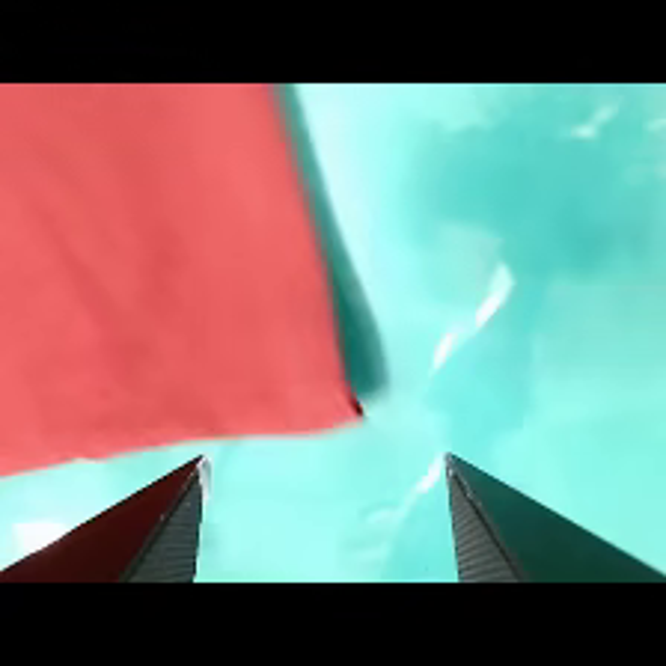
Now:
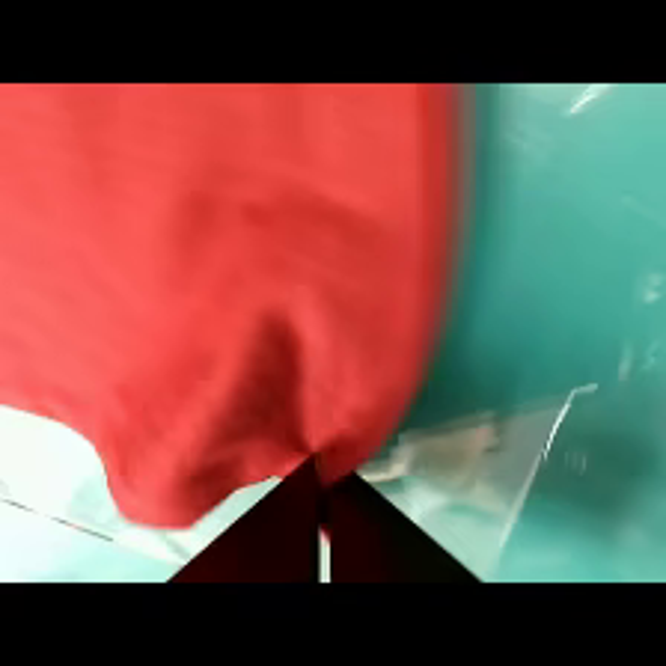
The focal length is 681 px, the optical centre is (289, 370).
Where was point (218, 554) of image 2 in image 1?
on the gripper
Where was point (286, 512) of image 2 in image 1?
on the gripper
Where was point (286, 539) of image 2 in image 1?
on the gripper
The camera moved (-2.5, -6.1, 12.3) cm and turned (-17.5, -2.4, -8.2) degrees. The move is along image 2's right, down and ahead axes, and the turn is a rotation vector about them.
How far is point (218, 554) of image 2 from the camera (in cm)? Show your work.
Match in image 1: it moves with the camera, so can't triangulate
Depth ≈ 13.6 cm
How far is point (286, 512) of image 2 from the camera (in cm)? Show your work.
Match in image 1: it moves with the camera, so can't triangulate
Depth ≈ 15.6 cm
